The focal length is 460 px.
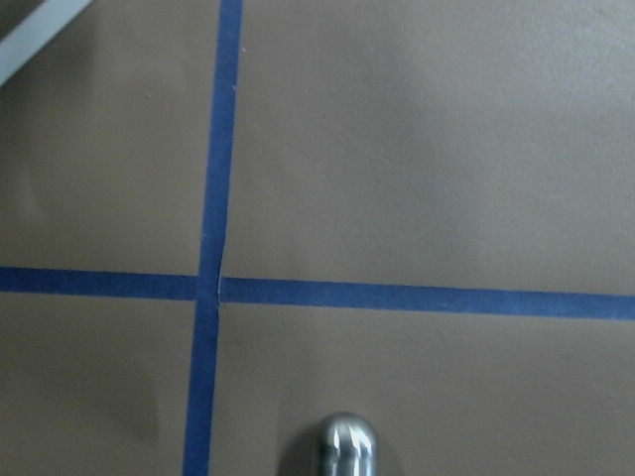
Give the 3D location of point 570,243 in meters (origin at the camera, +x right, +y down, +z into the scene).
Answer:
(0.100, 0.001, 0.183)

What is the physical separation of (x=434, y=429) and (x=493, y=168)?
105 millimetres

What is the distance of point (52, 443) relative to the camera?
0.174 meters

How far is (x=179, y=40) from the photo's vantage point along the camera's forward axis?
194mm

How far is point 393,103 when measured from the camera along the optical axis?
0.191 m

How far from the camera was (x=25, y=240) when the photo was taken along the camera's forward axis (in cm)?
18.4

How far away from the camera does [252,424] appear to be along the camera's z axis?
174 millimetres

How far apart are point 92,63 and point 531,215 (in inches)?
7.52

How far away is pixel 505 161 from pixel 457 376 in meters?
0.088

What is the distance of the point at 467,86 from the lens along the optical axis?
191 mm

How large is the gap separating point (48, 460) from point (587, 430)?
204 mm

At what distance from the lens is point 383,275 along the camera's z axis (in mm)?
182

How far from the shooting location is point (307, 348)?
0.178 m

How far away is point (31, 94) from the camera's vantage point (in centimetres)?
19.1

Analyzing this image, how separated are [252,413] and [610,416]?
0.446ft

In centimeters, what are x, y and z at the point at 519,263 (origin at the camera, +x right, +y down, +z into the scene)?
(7.9, 0.9, 18.2)

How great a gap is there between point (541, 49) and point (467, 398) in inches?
5.76

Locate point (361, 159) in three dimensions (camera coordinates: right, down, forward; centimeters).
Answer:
(1.8, -3.3, 18.8)

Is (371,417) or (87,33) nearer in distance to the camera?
(371,417)
